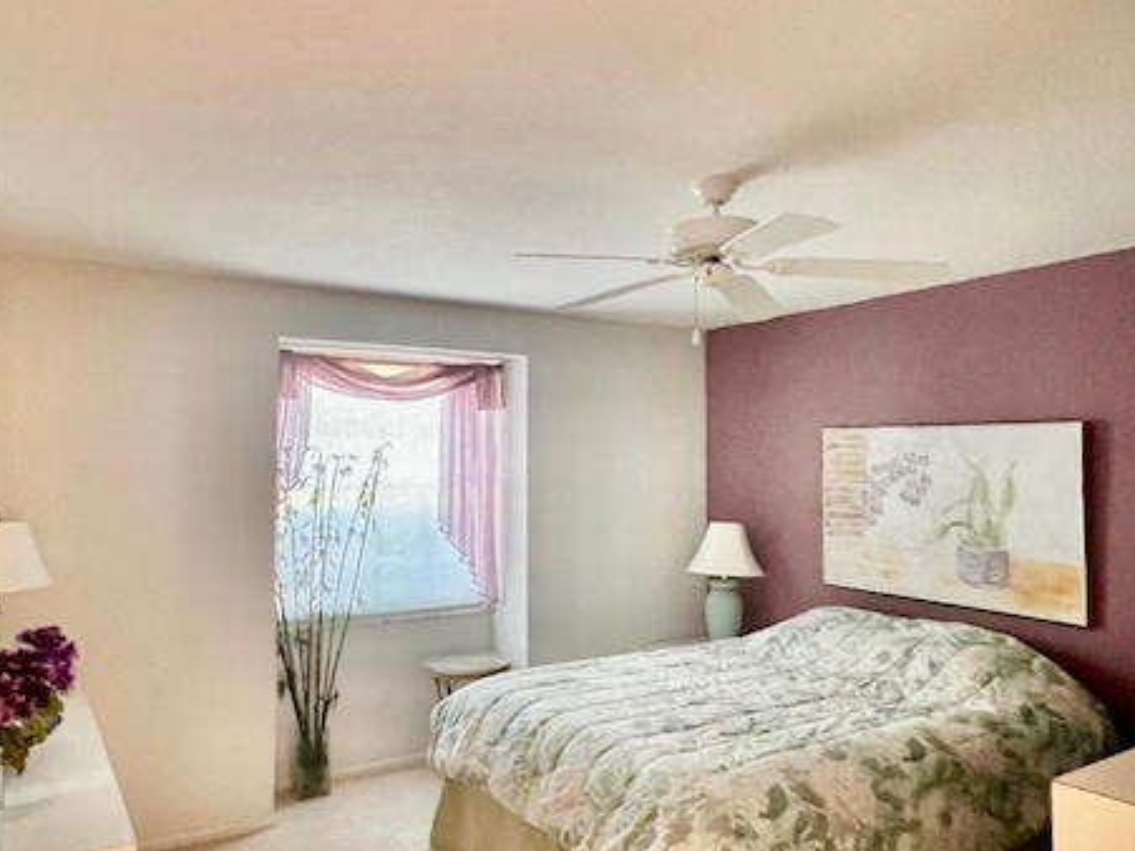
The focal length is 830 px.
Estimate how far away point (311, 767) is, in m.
4.078
